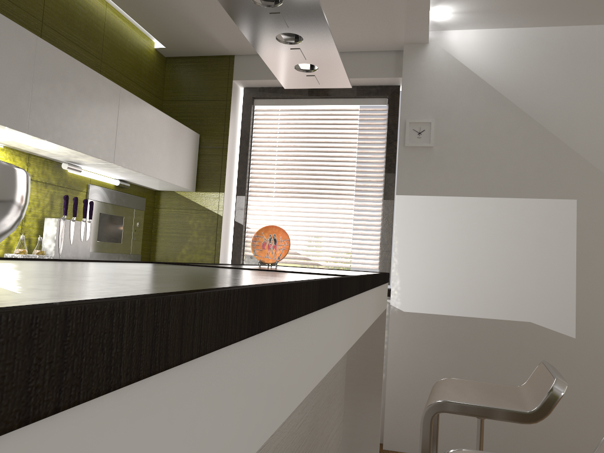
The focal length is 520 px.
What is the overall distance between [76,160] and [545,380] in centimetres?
245

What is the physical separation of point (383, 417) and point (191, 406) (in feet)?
10.8

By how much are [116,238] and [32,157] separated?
89 centimetres

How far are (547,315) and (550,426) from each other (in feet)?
2.16

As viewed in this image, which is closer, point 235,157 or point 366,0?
point 366,0

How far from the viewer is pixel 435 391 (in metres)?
1.91

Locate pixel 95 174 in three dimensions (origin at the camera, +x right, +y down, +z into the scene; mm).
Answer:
(-1259, -318, 3186)

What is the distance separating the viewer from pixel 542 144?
10.8 feet

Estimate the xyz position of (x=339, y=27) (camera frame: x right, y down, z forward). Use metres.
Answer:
(0.24, -1.27, 3.33)

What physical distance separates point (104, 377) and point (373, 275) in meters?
1.68

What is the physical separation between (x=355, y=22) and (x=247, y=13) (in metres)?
1.66

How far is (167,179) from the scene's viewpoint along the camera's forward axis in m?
3.45

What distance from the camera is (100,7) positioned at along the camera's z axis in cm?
321

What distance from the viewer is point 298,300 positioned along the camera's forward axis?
77 centimetres

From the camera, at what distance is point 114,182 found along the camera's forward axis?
3385 mm

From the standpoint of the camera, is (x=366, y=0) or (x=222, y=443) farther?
(x=366, y=0)

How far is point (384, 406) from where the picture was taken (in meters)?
3.47

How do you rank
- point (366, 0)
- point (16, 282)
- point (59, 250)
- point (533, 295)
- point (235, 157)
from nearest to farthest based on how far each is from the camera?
point (16, 282) → point (59, 250) → point (366, 0) → point (533, 295) → point (235, 157)

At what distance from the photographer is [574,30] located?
3.29 m

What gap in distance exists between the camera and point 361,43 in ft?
11.6

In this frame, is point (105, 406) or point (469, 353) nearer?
point (105, 406)

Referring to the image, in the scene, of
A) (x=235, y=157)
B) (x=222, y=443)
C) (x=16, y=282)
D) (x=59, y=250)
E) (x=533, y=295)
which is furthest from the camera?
(x=235, y=157)

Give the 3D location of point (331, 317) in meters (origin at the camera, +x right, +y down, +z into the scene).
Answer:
(0.06, 0.19, 1.09)
